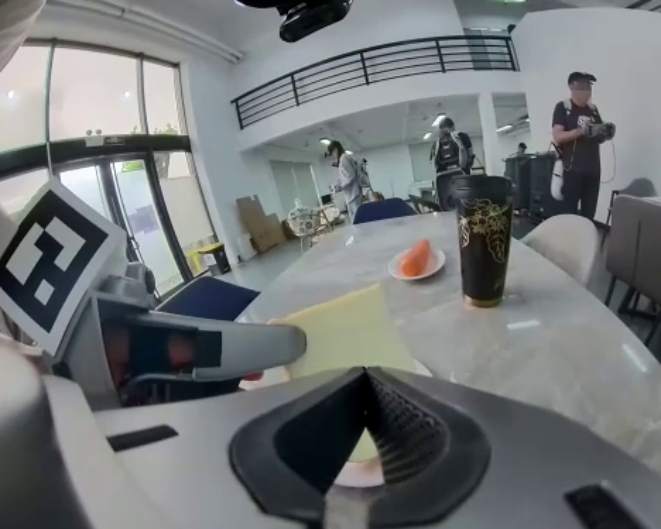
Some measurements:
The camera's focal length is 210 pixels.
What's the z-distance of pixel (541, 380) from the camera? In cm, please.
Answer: 13.8cm
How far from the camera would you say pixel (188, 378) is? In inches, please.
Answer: 3.7in
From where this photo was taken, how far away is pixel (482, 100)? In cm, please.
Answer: 256.4cm
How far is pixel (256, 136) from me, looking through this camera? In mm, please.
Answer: 4204mm
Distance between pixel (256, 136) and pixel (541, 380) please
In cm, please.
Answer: 531.8cm
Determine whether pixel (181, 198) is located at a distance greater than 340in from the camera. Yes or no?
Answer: no
